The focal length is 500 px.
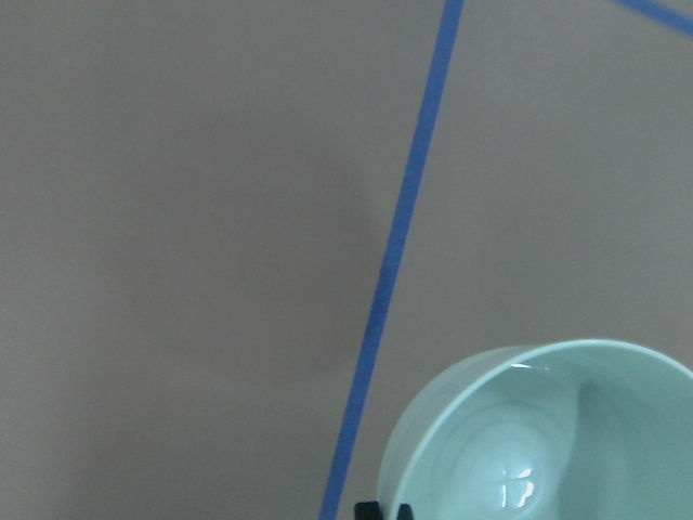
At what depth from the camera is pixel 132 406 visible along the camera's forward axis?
261 millimetres

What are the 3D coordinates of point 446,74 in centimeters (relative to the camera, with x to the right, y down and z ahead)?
(5.8, -11.0, 29.3)

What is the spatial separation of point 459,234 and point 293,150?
0.109 m

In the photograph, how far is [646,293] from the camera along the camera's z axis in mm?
330

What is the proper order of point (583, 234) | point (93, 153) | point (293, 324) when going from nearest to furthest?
point (93, 153)
point (293, 324)
point (583, 234)

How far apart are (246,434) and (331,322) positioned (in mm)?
77

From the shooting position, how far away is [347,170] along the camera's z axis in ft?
0.926

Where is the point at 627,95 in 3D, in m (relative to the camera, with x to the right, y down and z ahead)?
(0.181, -0.108, 0.325)

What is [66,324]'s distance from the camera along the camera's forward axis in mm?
250

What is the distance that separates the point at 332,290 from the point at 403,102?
11.5 centimetres

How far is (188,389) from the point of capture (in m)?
0.267

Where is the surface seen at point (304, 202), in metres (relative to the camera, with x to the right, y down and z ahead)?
(-0.023, -0.034, 0.277)

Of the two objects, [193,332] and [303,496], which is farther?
[303,496]

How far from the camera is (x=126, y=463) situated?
26.3cm

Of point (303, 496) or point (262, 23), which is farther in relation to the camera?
point (303, 496)

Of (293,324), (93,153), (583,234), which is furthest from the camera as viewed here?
(583,234)

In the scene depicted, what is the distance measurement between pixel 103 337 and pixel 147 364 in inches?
1.01

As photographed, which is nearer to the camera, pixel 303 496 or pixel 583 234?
pixel 303 496

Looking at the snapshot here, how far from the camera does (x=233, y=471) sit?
27.7 centimetres

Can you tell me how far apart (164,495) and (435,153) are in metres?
0.242

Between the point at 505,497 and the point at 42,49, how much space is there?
11.39 inches

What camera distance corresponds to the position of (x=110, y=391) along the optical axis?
25.8 centimetres

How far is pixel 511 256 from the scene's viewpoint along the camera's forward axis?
307mm
